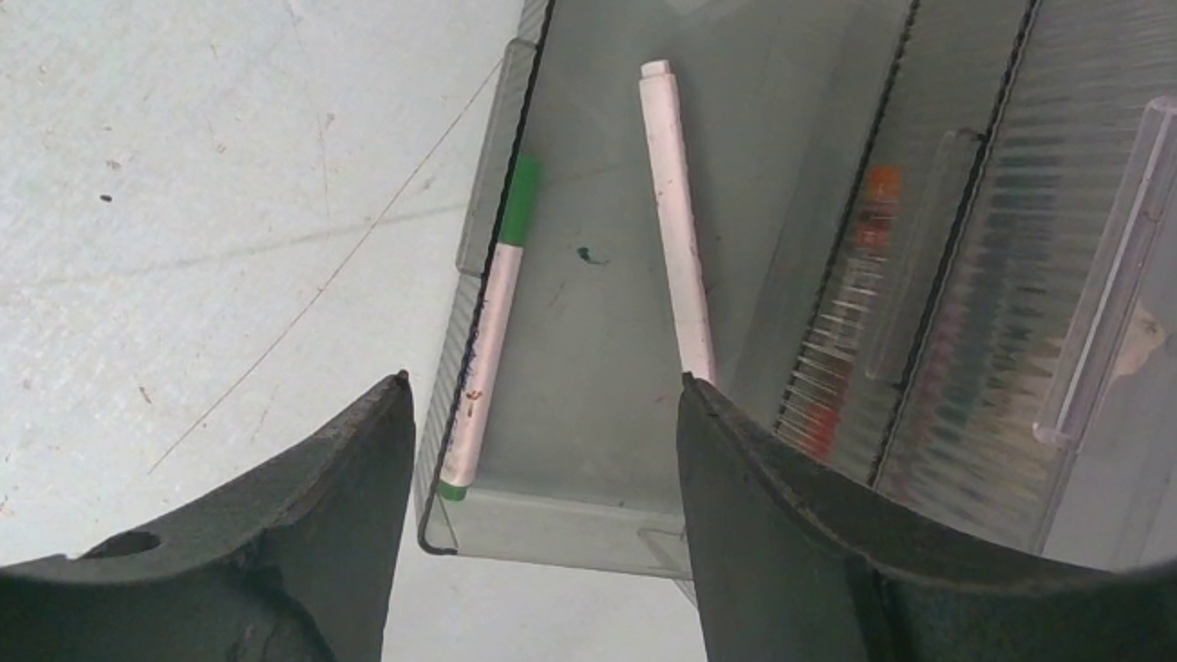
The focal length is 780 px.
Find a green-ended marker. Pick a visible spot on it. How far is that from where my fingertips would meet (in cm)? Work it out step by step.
Where the fingertips would meet: at (544, 390), depth ~ 14.9 cm
Green-ended marker: at (469, 424), depth ~ 27.3 cm
Forward = object depth - fingertip depth = 27.3 - 14.9 = 12.4 cm
Right of the fingertips ~ -2.8 cm
Down from the fingertips ~ 2.6 cm
Straight-line distance = sqrt(forward**2 + right**2 + down**2) = sqrt(12.4**2 + (-2.8)**2 + 2.6**2) = 13.0 cm
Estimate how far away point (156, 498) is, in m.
0.266
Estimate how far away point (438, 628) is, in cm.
29.6
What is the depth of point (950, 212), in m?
0.199
